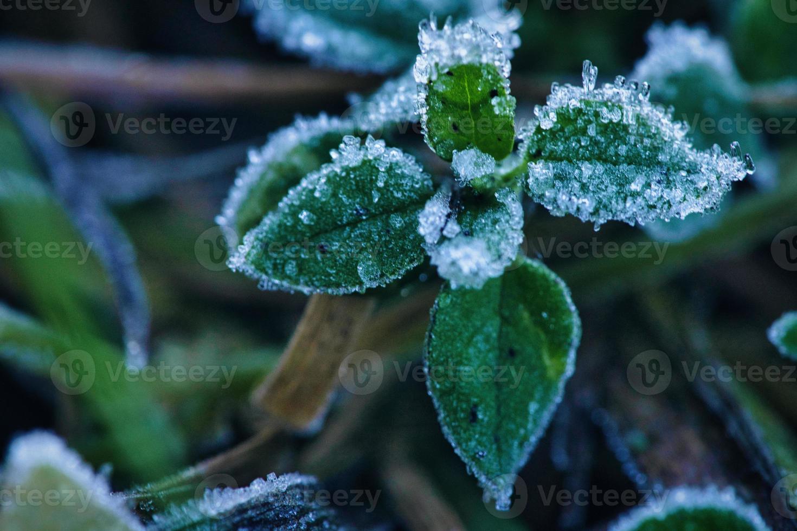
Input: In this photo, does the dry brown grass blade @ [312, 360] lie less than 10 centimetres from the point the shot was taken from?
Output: Yes
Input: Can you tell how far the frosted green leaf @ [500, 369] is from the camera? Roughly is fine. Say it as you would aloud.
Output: Seven centimetres
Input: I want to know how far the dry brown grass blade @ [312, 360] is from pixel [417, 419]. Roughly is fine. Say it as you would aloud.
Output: Two centimetres
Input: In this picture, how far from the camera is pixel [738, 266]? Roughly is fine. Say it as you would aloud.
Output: Ten centimetres
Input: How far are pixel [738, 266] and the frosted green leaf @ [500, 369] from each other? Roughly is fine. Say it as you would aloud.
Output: Four centimetres
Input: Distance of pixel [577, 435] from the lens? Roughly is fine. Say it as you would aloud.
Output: Nine centimetres
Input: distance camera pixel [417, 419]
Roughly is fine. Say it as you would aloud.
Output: Nine centimetres
